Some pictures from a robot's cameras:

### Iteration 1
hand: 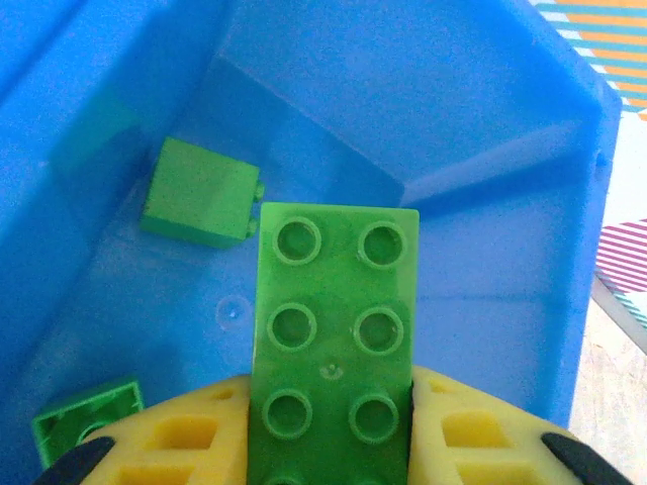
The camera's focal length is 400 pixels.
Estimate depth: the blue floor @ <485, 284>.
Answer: 15.2 cm
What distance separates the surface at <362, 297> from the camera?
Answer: 7.6 cm
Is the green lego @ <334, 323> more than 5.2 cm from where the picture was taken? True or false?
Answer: true

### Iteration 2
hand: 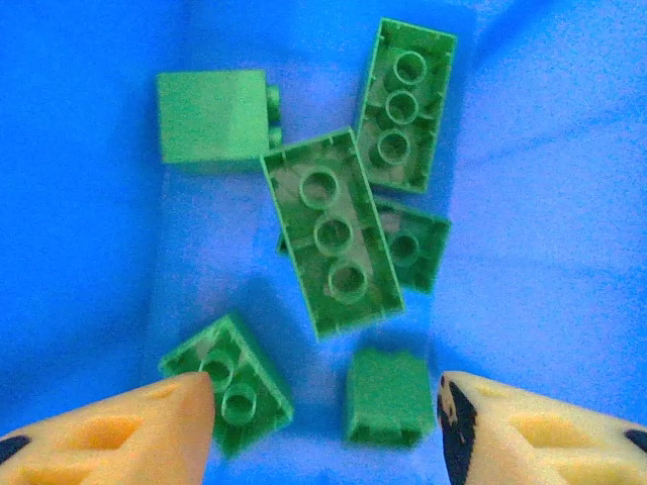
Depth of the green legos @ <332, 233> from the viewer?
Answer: 13.5 cm
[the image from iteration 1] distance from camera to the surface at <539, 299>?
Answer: 13.0 cm
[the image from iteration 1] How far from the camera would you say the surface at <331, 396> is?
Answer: 7.5 cm
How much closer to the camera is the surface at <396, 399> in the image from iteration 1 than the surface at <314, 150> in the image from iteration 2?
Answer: 5.7 cm
